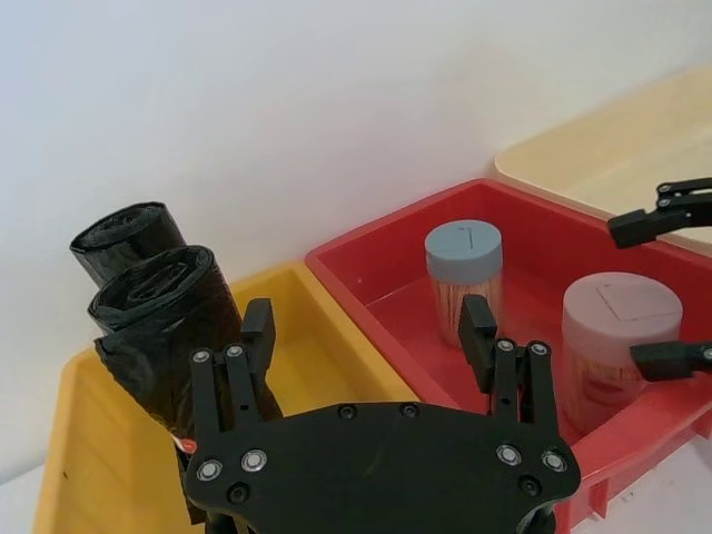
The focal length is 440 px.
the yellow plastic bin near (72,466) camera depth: 241 millimetres
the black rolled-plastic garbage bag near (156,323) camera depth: 154 millimetres
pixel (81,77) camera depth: 251 millimetres
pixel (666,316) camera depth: 193 millimetres
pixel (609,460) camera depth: 165 millimetres
